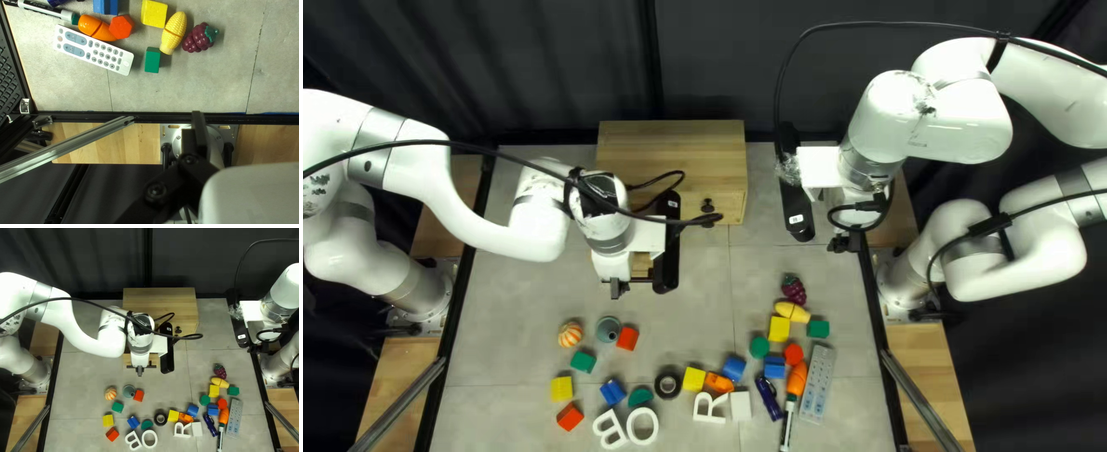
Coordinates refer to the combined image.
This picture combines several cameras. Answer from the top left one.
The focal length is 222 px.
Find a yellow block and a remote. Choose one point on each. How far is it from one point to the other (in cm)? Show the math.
Yellow block: pixel (154, 13), depth ≈ 38.5 cm
Remote: pixel (93, 50), depth ≈ 42.0 cm
Difference in the image plane ≈ 13.0 cm
Depth difference = 42.0 - 38.5 = 3.5 cm
Distance = √(difference in the image plane² + depth difference²) = √(13.0² + 3.5²) = 13.5 cm
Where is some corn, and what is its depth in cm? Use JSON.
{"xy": [175, 31], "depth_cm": 39.1}
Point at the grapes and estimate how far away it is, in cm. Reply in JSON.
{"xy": [200, 38], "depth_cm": 38.9}
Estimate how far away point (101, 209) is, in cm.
95.5
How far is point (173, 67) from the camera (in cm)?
46.1
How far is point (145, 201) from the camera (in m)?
0.093
